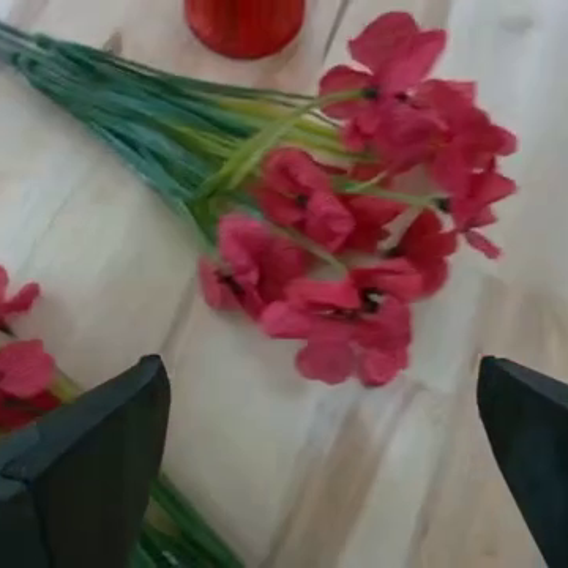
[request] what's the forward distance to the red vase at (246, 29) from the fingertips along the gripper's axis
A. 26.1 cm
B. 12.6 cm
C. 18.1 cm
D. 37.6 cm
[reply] B
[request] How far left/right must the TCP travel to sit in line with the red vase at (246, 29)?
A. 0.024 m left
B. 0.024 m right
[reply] A
